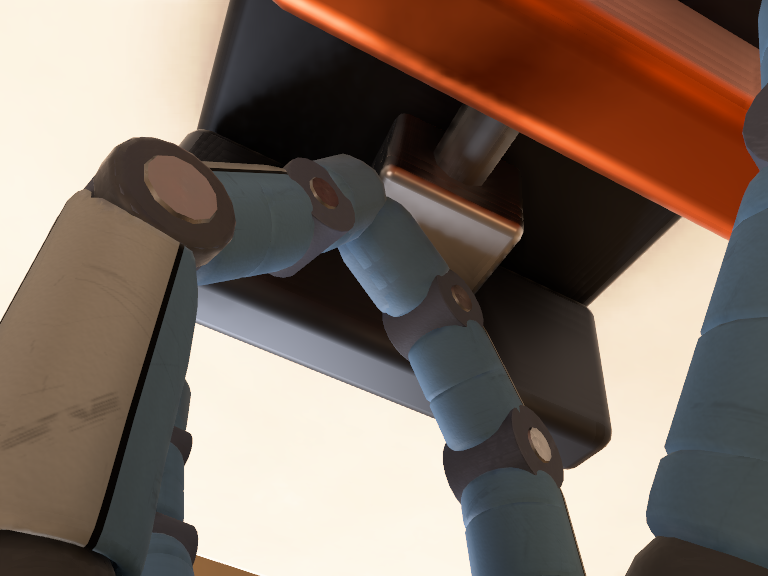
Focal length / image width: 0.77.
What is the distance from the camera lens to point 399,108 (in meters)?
0.206

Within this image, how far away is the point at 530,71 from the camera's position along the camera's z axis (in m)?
0.121

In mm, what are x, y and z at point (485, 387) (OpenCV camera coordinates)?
(20, 20, 118)

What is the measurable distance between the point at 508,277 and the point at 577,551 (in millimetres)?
140

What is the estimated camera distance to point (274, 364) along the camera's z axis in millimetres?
363

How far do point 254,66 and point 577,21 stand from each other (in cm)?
12.2

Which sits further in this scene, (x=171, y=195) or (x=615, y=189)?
(x=615, y=189)

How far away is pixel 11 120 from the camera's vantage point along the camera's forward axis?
0.884 feet

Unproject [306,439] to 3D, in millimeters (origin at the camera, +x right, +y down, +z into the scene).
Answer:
(-54, 106, 415)

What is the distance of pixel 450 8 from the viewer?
0.379ft

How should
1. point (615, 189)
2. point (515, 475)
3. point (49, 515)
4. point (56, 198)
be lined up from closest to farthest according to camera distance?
point (49, 515), point (515, 475), point (615, 189), point (56, 198)

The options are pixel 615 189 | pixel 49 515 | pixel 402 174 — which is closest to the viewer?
pixel 49 515

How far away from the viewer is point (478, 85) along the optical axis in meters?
0.125

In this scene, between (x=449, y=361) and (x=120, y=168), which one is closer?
(x=120, y=168)

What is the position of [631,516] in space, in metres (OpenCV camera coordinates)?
(0.175, 0.162, 0.421)

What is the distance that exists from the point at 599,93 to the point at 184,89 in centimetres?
18.2

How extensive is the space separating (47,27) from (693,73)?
9.30 inches

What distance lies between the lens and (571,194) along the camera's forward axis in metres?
0.219

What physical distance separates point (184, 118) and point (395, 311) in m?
0.174

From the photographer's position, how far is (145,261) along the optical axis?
0.214ft

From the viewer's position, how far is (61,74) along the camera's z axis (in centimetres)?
25.0

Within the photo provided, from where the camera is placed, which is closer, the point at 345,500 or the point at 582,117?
the point at 582,117

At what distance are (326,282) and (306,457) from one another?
0.894 ft
